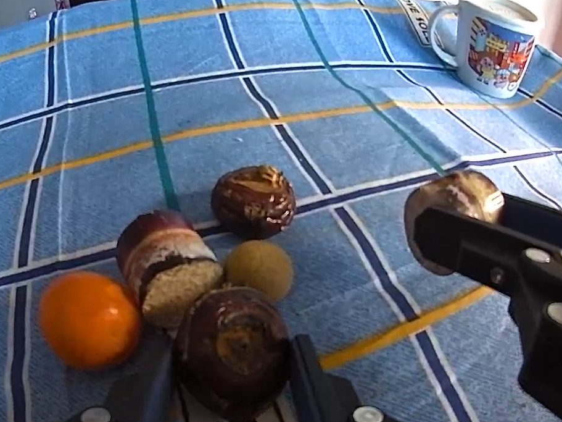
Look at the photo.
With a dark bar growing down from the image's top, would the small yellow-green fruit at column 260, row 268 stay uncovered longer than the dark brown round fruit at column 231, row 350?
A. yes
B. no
B.
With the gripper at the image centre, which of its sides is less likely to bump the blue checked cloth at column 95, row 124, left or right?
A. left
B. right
B.
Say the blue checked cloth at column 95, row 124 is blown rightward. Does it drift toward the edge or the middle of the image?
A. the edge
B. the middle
B.
